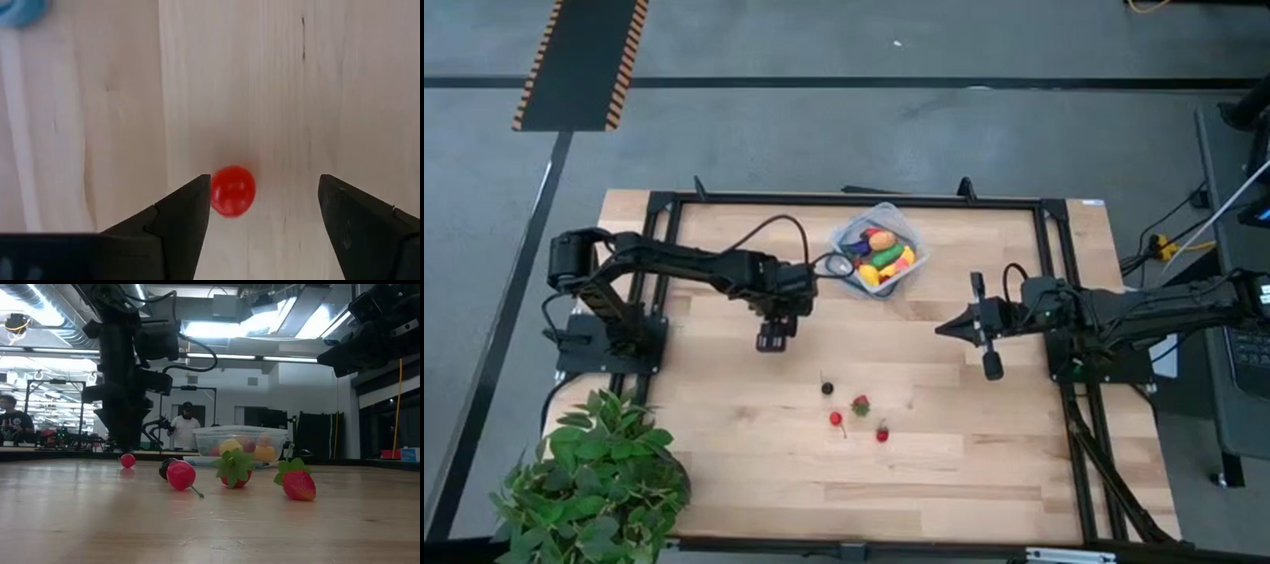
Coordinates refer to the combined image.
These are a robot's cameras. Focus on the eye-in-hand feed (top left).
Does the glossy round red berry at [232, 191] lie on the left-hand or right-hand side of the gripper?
From what I can see, left.

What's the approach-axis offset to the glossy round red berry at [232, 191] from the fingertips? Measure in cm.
About 0.6 cm.

